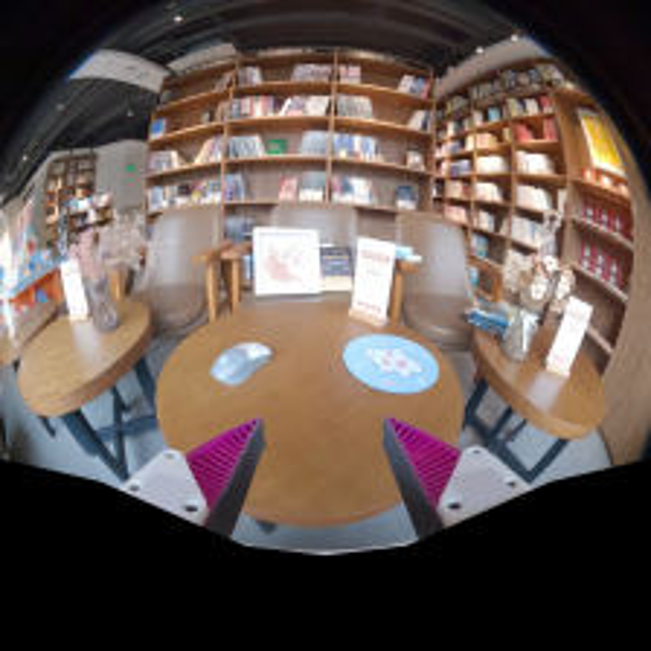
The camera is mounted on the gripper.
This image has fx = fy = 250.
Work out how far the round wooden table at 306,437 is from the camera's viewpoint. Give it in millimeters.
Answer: 331 millimeters
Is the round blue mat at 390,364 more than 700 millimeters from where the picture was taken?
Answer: no
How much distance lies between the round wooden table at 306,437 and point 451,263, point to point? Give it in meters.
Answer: 1.251 meters
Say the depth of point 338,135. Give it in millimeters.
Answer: 1588 millimeters
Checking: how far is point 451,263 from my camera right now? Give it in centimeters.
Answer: 123.5 centimeters
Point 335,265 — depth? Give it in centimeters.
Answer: 113.0 centimeters
